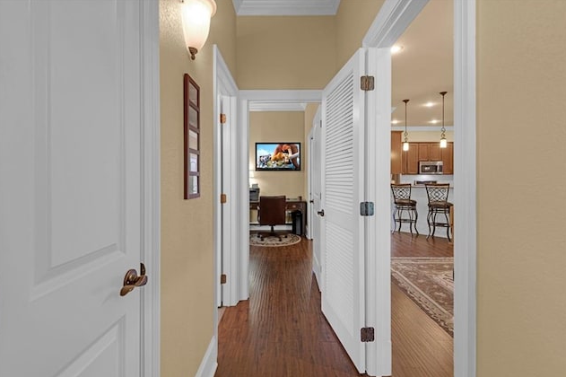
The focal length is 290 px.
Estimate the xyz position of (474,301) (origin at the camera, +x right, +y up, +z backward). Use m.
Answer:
(0.56, -0.33, -0.84)

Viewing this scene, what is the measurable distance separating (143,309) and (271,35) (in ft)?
8.60

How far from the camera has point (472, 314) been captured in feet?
2.76

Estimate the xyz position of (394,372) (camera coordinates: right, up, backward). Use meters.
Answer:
(0.70, -1.16, -1.81)

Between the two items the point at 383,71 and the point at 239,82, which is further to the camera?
the point at 239,82

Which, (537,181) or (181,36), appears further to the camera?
(181,36)

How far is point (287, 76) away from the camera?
109 inches

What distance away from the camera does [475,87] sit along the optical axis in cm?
82

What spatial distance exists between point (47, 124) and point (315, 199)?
331 cm

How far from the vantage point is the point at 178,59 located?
4.20ft

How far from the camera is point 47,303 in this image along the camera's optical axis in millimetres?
575

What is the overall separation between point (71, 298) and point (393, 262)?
418 cm

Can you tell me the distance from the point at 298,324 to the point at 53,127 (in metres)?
2.27

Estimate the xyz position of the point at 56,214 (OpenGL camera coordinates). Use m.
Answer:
(-0.48, -0.06, -0.61)

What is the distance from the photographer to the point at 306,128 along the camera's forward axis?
5.91m

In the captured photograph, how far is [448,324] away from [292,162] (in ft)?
15.7

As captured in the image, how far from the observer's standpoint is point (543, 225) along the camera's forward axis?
632 mm

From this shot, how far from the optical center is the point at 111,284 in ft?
2.61

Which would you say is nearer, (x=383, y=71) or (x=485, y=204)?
(x=485, y=204)

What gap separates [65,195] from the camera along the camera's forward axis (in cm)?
63

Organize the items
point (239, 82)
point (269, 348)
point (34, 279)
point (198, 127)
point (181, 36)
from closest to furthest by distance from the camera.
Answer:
point (34, 279) < point (181, 36) < point (198, 127) < point (269, 348) < point (239, 82)

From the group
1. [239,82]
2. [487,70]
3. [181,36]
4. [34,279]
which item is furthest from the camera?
[239,82]

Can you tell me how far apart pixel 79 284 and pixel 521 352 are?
1.06 meters
